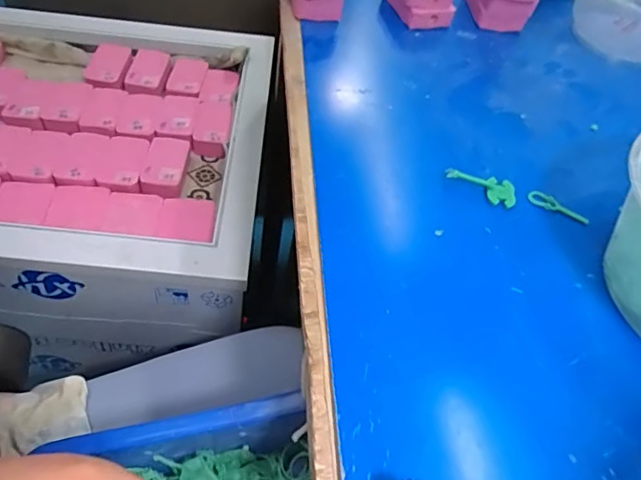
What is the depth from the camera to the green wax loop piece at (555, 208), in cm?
34.1
